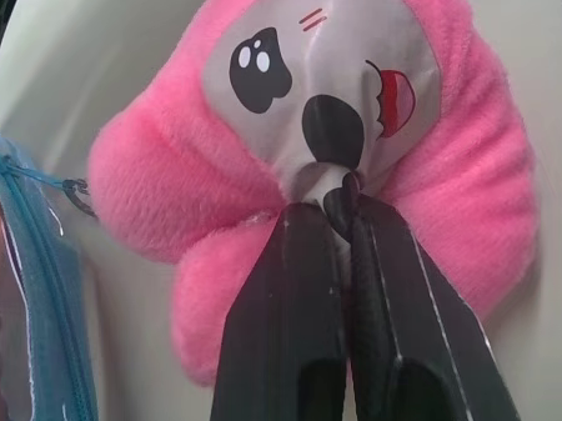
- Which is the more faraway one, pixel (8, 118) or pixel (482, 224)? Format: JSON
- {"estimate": "pixel (8, 118)"}
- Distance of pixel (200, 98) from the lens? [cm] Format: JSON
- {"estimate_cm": 10.0}
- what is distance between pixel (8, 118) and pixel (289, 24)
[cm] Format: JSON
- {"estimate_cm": 17.2}
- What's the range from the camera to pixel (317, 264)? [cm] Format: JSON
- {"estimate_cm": 7.0}
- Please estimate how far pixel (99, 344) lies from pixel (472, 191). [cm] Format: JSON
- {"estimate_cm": 11.5}
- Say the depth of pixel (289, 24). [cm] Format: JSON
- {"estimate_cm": 9.1}
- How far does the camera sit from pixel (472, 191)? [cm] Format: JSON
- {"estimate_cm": 10.0}
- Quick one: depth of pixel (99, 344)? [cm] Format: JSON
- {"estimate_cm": 15.1}
